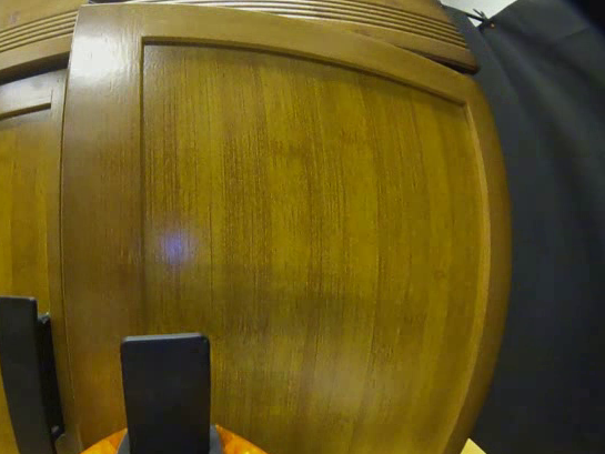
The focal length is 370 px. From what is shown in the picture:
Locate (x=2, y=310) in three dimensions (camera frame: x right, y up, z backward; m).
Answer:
(-0.163, -0.049, -0.139)

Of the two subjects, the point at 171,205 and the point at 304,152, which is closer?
the point at 171,205

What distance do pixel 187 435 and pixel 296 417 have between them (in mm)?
95

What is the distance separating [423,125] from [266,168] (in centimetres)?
11.2

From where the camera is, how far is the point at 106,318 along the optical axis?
12.4 centimetres

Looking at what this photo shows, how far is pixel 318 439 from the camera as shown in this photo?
180 mm

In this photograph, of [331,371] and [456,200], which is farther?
[456,200]

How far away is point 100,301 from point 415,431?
0.228 m

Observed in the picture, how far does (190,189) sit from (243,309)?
0.069 meters

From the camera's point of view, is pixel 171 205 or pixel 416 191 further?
pixel 416 191

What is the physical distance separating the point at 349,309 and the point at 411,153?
4.24 inches

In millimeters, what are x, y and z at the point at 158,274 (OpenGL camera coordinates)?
(-64, -24, -147)

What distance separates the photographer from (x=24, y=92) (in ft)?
0.580

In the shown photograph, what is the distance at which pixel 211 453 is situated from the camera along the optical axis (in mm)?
96

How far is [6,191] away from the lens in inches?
6.72

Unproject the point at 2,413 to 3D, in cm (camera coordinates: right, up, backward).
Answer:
(-21.1, -15.7, -15.6)

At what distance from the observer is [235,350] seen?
0.531ft

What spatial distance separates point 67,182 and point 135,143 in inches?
1.41

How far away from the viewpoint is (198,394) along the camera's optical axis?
102 millimetres

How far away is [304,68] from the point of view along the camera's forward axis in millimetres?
182

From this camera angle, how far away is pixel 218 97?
0.163m
